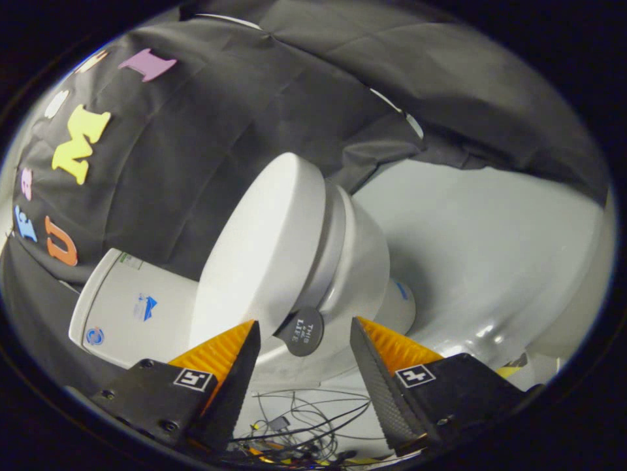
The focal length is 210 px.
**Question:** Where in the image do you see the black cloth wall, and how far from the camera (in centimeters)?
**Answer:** <249, 111>, 71.1 cm

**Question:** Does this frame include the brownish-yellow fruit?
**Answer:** nope

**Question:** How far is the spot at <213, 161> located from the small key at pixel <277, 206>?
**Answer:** not in frame

